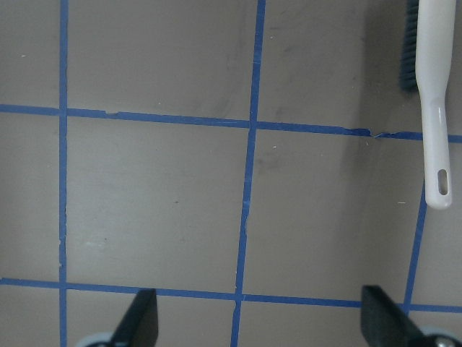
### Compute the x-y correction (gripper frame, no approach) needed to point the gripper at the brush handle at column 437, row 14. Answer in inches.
Right by 8.3 in / up by 8.4 in.

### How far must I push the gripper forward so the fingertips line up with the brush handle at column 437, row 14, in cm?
Around 22.0 cm.

